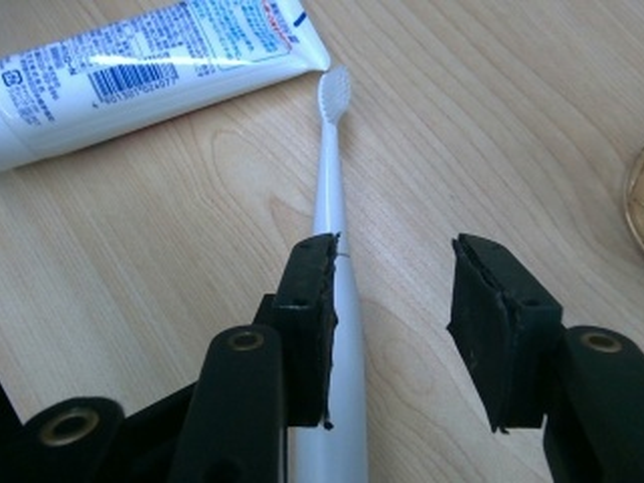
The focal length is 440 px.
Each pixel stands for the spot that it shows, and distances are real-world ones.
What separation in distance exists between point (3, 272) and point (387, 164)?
0.554ft

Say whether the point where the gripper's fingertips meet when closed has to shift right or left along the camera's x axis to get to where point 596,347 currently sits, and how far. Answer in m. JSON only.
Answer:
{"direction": "right", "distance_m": 0.025}

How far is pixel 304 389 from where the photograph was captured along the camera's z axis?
7.7cm

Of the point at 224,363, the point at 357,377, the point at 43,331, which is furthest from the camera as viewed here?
the point at 43,331

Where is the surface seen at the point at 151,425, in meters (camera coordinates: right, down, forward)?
(-0.024, 0.026, 0.064)

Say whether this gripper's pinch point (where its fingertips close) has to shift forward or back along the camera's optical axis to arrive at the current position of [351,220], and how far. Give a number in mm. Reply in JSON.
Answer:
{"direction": "forward", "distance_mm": 74}

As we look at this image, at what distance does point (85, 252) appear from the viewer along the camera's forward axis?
7.59 inches

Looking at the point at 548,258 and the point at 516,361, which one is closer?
the point at 516,361

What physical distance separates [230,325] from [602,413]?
146mm

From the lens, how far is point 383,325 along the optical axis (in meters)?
0.173

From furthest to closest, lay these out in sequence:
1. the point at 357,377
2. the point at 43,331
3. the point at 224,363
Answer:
the point at 43,331 > the point at 357,377 > the point at 224,363

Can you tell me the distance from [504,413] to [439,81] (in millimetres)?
164

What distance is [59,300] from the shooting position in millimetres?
188

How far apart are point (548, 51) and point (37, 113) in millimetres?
220

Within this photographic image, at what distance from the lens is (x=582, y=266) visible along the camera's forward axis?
171mm

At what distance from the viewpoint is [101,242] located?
193 millimetres

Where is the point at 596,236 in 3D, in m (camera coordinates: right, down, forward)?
(0.115, -0.002, 0.173)

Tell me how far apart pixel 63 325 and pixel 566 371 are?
0.616 ft

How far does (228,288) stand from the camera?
18.3cm

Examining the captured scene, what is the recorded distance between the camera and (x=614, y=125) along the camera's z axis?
0.605 ft

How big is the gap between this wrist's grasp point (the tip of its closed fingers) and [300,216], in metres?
0.083

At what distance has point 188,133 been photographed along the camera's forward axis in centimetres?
20.3

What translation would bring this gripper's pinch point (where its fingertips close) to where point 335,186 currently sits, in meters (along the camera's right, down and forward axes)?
(-0.012, -0.030, 0.073)

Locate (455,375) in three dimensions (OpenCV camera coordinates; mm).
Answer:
(52, 52, 166)

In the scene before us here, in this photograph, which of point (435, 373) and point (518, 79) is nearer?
point (435, 373)

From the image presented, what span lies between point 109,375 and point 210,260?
2.31 inches

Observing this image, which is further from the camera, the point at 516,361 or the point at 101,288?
the point at 101,288
